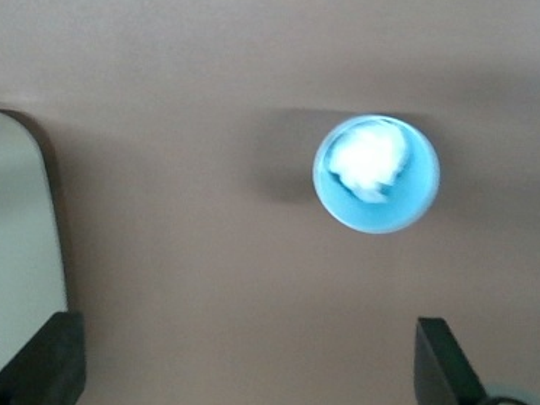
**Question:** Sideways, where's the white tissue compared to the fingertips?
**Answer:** 6.7 cm to the right.

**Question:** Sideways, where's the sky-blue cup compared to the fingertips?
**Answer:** 9.5 cm to the right.

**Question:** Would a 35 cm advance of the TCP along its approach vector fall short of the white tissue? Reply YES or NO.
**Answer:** NO.

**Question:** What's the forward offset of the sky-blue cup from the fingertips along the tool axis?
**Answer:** 21.5 cm.

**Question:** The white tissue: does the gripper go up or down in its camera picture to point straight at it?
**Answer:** Up.

